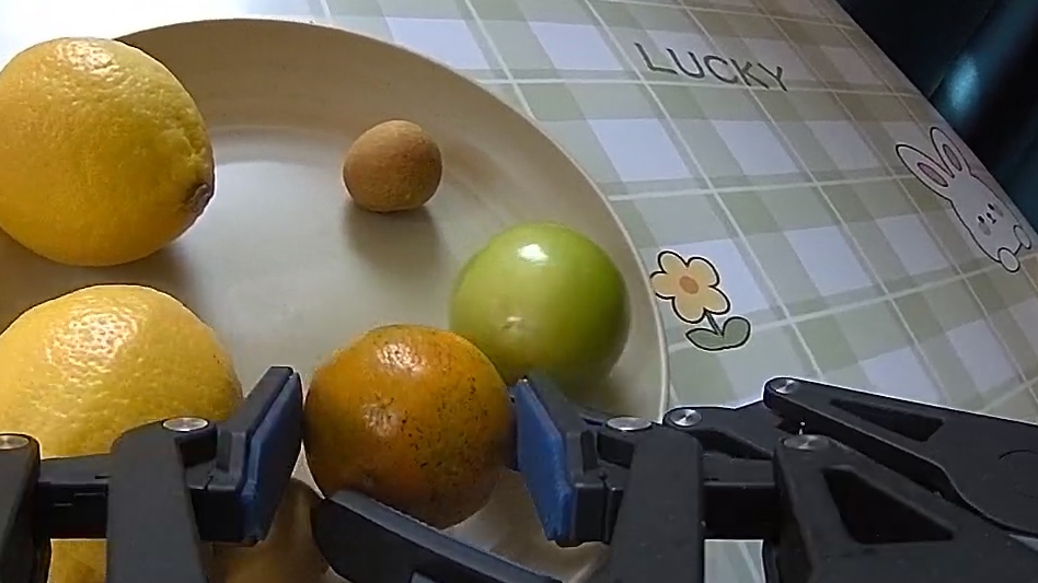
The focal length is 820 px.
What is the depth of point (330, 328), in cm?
21.1
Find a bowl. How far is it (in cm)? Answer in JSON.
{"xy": [283, 264], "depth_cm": 22.0}
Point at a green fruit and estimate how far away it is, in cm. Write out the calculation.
Position in the image: (538, 298)
Edge pixels: (483, 247), (609, 370)
Span in pixels = √((609 - 483)² + (370 - 247)²) = 176 px
Physical span ≈ 4.2 cm
Distance = focal length · physical span / span in pixels = 820 · 4.2 / 176 = 19.6 cm
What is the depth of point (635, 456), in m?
0.097
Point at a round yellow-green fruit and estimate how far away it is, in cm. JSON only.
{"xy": [88, 140], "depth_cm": 17.2}
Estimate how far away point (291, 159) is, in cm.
24.5
